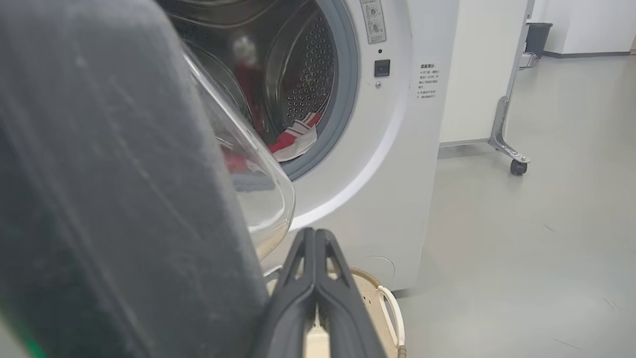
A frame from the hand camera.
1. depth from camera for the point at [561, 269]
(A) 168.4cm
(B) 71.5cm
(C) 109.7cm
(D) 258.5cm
(B) 71.5cm
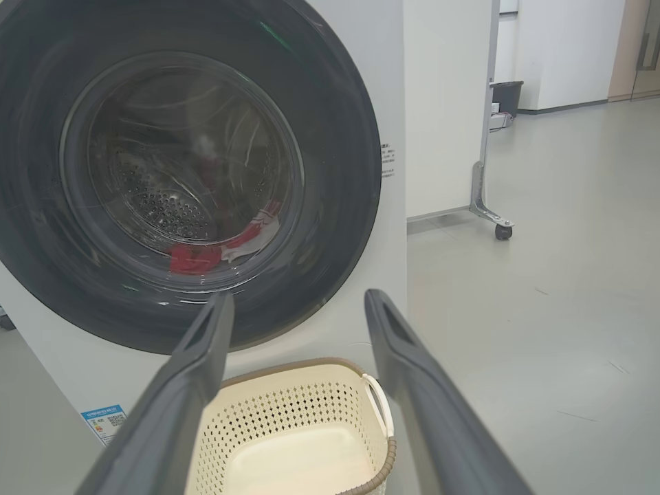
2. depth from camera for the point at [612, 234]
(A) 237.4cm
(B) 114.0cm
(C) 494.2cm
(B) 114.0cm
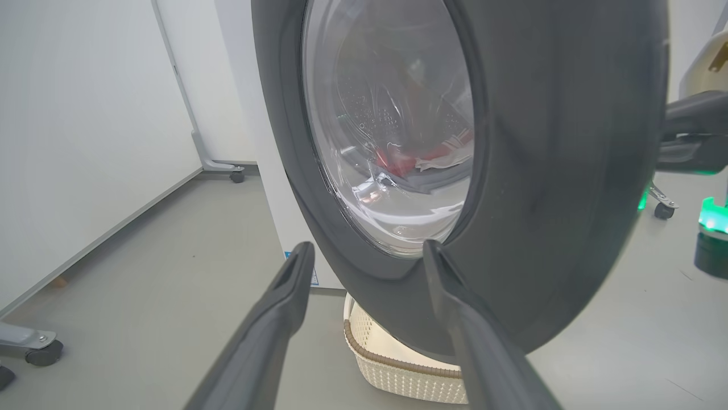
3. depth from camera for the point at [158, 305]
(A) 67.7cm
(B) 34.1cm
(A) 67.7cm
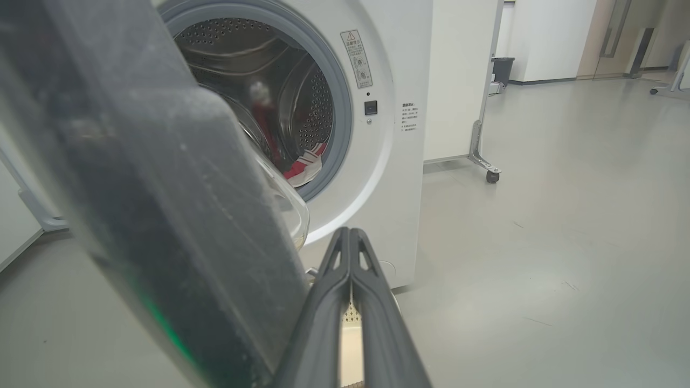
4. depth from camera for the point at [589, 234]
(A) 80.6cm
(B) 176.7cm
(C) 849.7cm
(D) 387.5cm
(A) 80.6cm
